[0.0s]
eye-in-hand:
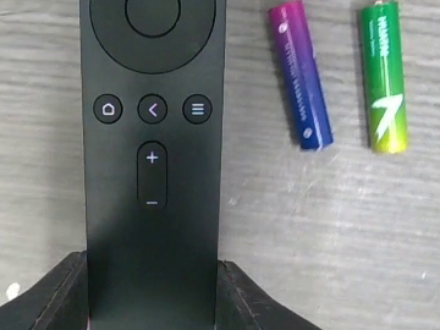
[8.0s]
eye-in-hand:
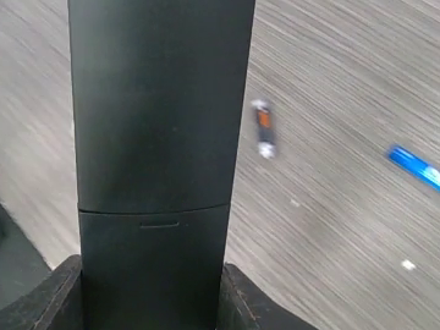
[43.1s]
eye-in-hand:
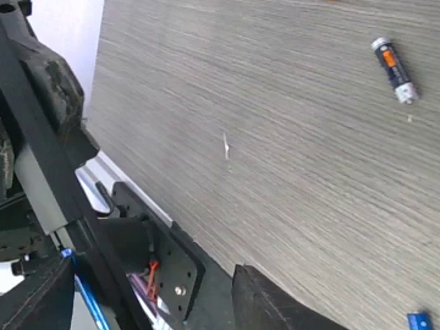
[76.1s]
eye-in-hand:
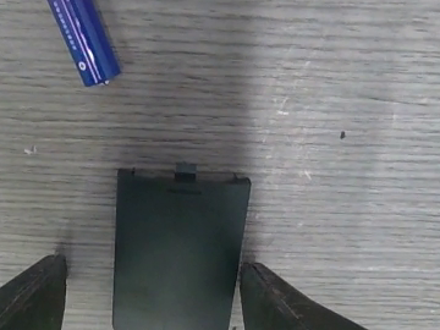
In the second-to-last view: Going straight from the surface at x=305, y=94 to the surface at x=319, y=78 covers 0.015 m.
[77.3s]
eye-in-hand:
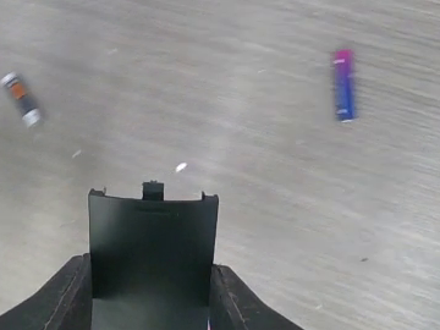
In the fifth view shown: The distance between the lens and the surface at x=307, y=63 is 0.323 m.
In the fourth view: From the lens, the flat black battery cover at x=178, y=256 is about 0.142 m away.
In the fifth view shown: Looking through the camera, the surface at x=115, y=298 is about 0.139 m away.
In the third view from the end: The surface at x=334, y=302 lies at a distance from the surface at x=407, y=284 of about 0.057 m.
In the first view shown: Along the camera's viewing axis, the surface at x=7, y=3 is 0.142 m out.
